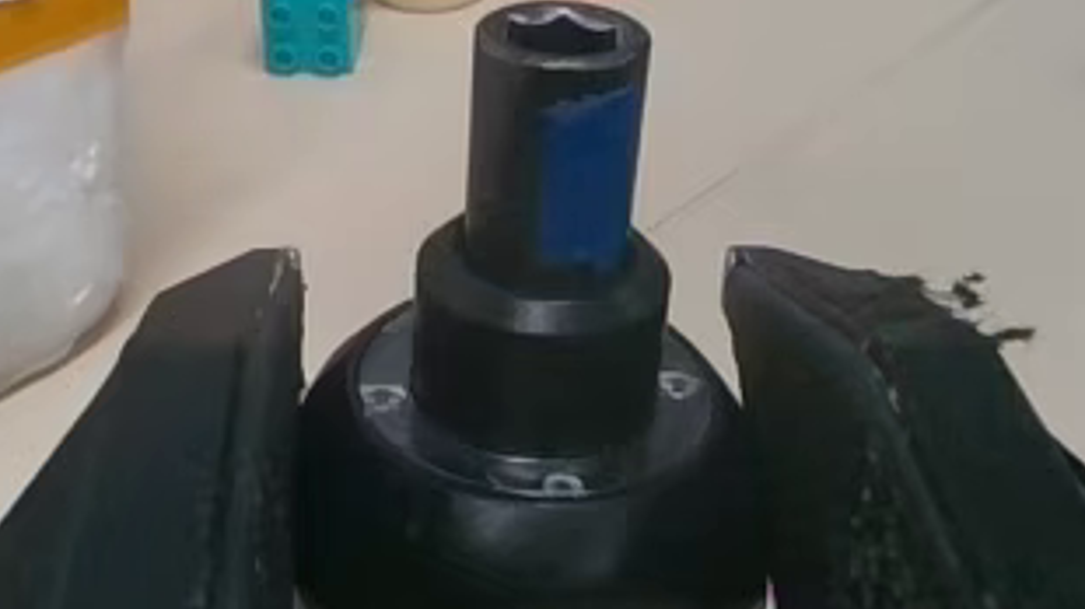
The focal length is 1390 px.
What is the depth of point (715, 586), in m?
0.085
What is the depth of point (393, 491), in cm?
8.6
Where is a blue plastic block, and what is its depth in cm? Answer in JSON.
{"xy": [313, 5], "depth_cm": 48.2}
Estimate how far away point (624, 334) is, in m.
0.084
